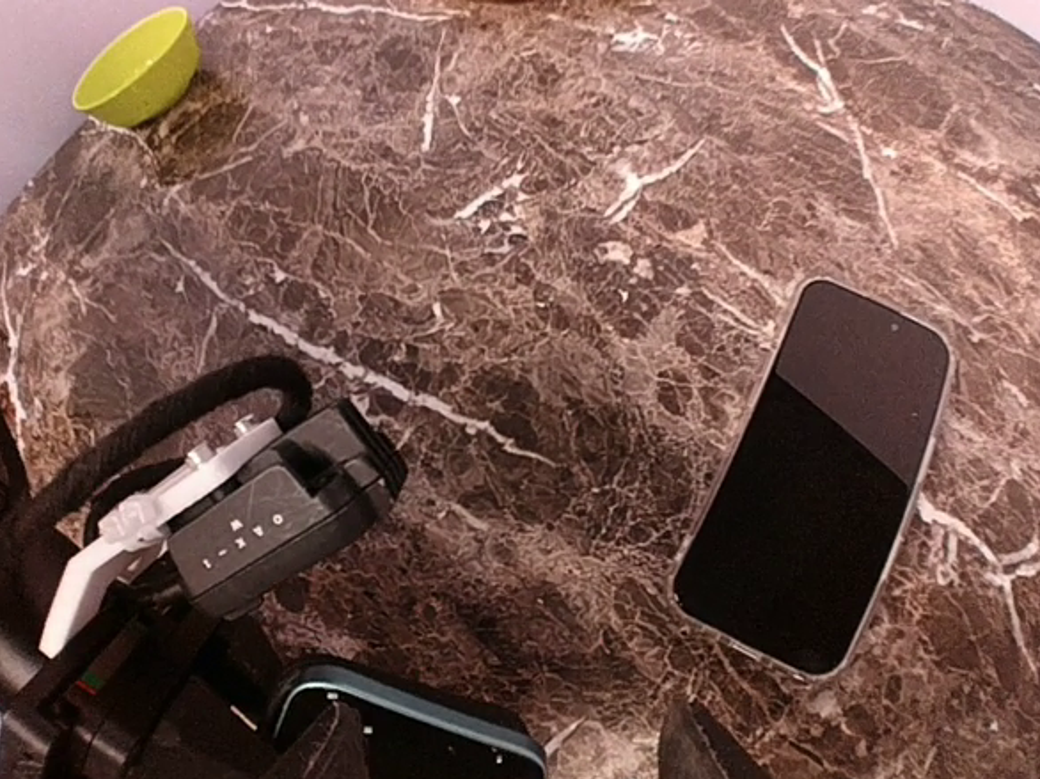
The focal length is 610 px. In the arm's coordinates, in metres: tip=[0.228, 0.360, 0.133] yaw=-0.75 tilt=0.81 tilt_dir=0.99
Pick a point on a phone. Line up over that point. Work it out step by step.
Phone: at (790, 549)
Going straight down, the gripper lands at: (573, 685)
Error right in the picture: about 0.079 m
Error up in the picture: about 0.044 m
Picture right, in the arm's axes = (cos(yaw), sin(yaw)) = (cos(-0.75), sin(-0.75)) = (0.732, -0.682)
Picture up, in the arm's axes = (-sin(yaw), cos(yaw)) = (0.682, 0.732)
Move = error right * picture right + error up * picture up = 0.079 * (0.732, -0.682) + 0.044 * (0.682, 0.732) = (0.088, -0.022) m
Target = tip + move = (0.228, 0.360) + (0.088, -0.022) = (0.316, 0.338) m
Length of the move = sqrt(0.088^2 + (-0.022)^2) = 0.091 m
Lined up to begin with (within 0.02 m)? 0.091 >= 0.02, so no
